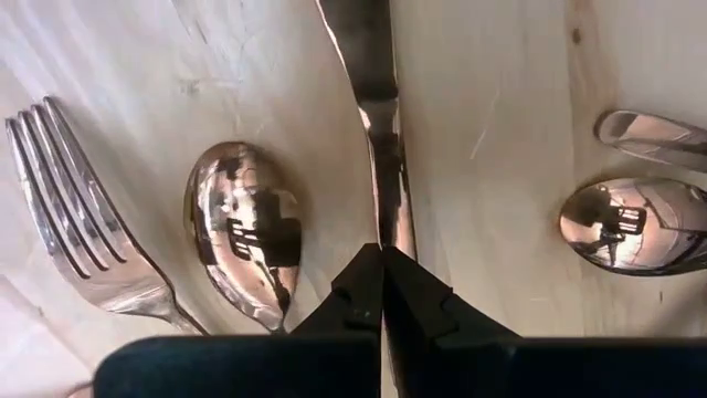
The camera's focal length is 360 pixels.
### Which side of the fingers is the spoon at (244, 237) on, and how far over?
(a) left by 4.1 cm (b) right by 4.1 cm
a

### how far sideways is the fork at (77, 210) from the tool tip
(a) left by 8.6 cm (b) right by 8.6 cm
a

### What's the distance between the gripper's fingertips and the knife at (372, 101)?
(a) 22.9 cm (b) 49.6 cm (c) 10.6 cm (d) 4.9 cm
d

